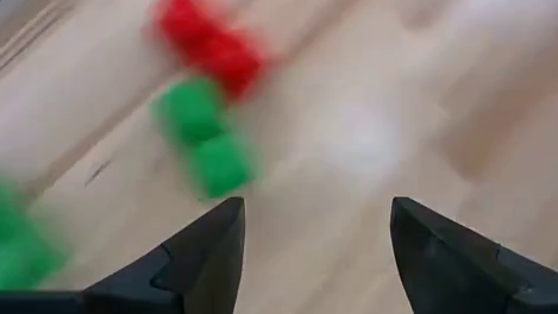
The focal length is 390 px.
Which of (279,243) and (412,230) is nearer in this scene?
(412,230)

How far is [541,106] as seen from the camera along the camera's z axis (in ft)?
0.834

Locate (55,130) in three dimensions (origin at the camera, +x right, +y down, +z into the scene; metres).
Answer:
(-0.126, -0.015, 0.219)

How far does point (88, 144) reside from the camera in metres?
0.221

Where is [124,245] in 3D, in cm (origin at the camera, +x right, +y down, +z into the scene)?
(-8.7, 5.0, 22.0)

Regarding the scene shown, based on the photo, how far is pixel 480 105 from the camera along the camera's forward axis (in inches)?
9.81

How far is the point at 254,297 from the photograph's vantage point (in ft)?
0.745

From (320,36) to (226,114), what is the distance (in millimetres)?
77

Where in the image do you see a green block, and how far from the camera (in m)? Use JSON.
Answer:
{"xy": [206, 137], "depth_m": 0.198}

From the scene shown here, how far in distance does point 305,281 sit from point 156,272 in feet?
0.585

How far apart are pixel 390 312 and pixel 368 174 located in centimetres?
8.5

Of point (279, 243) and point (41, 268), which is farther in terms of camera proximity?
point (279, 243)

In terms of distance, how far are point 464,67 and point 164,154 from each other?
0.199 metres

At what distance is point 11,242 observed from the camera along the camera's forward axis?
0.187m

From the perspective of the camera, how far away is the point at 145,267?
0.220 feet

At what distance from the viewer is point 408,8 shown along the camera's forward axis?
24.7 centimetres

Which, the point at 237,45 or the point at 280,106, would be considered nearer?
the point at 237,45

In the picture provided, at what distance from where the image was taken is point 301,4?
0.783 feet

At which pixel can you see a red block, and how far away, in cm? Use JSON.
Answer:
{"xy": [211, 39], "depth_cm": 20.4}
